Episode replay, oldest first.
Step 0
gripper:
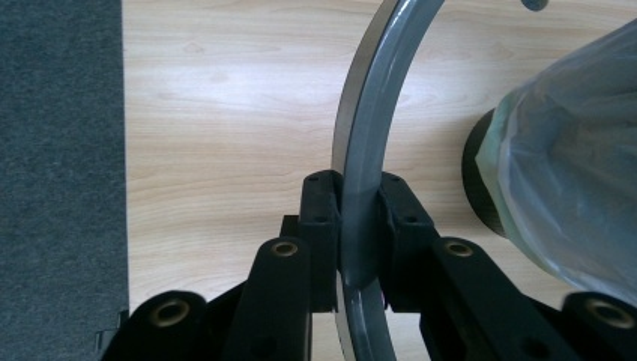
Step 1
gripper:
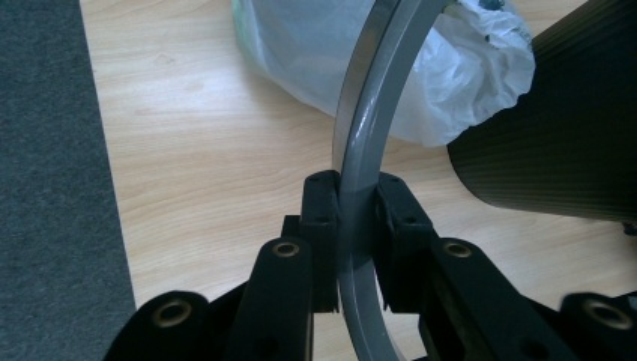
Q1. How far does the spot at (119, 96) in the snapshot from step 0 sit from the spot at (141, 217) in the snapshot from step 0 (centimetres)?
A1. 76 cm

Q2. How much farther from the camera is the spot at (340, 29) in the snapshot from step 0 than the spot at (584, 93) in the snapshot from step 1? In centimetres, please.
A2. 16 cm

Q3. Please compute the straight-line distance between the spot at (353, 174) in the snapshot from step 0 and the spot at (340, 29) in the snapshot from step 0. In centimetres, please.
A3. 38 cm

